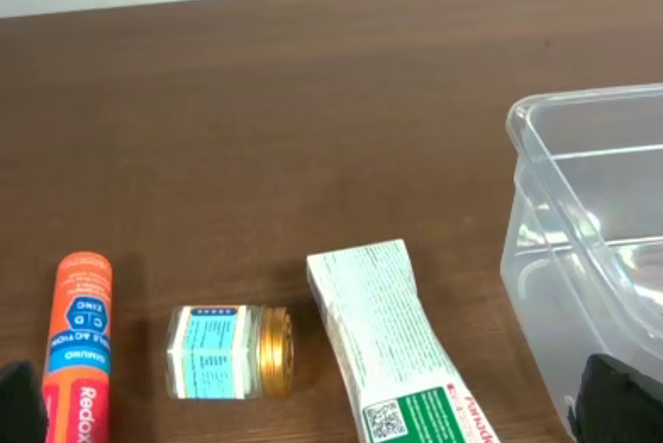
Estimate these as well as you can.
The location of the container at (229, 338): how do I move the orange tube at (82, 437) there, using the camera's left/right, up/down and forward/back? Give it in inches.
Right: 2.2 inches, then up: 1.4 inches, then forward: 0.6 inches.
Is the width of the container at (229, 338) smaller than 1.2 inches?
No.
